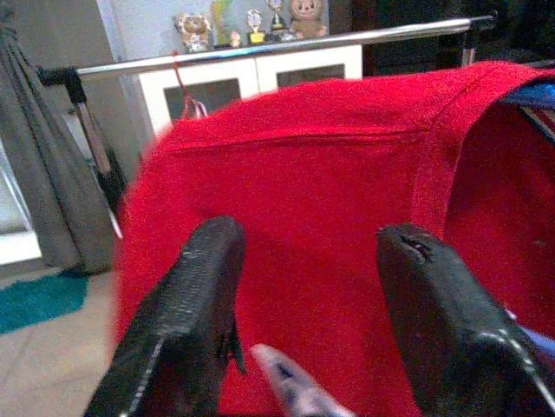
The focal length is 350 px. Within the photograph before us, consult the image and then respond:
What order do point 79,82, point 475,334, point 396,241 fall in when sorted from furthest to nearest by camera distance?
point 79,82 → point 396,241 → point 475,334

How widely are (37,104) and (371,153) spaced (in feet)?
4.23

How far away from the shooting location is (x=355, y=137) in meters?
0.13

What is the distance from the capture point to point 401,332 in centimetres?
8.3

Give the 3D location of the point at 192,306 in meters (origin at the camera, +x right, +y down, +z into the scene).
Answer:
(-0.016, 0.017, 0.062)

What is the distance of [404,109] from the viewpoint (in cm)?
12.9

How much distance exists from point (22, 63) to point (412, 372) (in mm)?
1355

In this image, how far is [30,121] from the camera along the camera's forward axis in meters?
1.12

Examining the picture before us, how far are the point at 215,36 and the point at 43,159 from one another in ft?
2.31

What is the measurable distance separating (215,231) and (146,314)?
0.03 m

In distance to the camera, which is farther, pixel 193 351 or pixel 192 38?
pixel 192 38

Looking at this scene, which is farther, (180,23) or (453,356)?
(180,23)

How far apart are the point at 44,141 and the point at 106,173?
694 mm

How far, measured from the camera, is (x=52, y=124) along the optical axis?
3.742 ft

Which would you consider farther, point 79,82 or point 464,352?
point 79,82

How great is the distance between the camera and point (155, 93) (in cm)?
99.8

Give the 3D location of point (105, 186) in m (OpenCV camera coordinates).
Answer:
(-0.322, -0.042, 0.648)

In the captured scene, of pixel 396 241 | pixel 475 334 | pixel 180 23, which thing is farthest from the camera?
pixel 180 23

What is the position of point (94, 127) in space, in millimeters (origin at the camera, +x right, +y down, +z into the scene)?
(-322, -141, 608)

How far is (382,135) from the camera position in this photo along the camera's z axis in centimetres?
12.8

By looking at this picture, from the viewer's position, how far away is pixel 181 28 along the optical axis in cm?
119.0

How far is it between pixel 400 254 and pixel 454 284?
0.051 ft

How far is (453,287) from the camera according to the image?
66 mm
